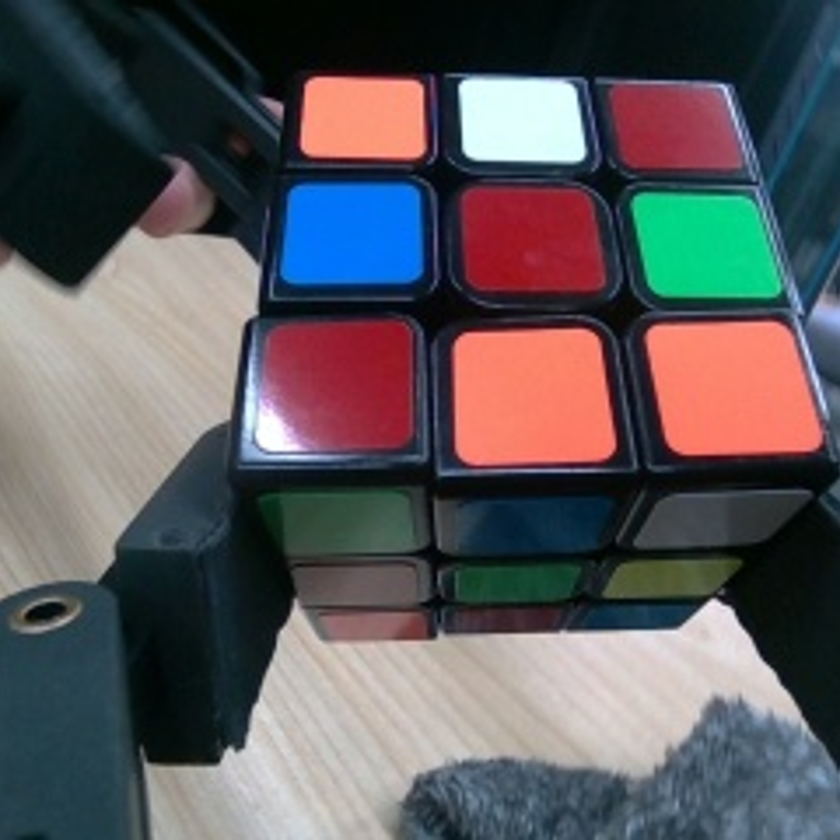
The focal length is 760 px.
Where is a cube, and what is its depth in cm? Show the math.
Position in the image: (526, 278)
Endpoints: (243, 358), (806, 358)
Span in the image = 806 − 243 = 563 px
Real span ≈ 5.6 cm
Distance = focal length × real span ÷ span in the image = 760 × 5.6 ÷ 563 = 7.6 cm
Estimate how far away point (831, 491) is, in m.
0.077
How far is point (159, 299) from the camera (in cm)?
40.7
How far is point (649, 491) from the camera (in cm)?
7.2
